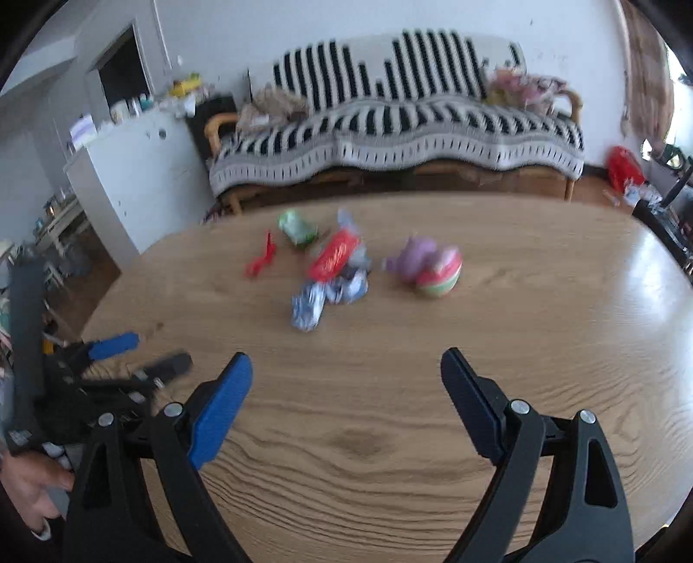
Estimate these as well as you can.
(1) Tell me the distance from the viewpoint to pixel x=462, y=312. Tell me briefly.
Solution: 24.6 cm, roughly.
(2) Which one's nearer, pixel x=367, y=57 or pixel x=403, y=469? Tell me briefly.
Solution: The nearer one is pixel x=403, y=469.
(3) Roughly how far is pixel x=403, y=469 from pixel x=195, y=262 in the actual scene? Tell me briefly.
Solution: About 44.1 cm.
(4) Need depth of pixel x=195, y=124 from the camera. Tell me briefly.
Solution: I'd estimate 127.4 cm.
(5) Taking depth into account, what's the distance between pixel x=195, y=124 and pixel x=367, y=57? Tell me briefly.
Solution: Estimated: 112.7 cm.
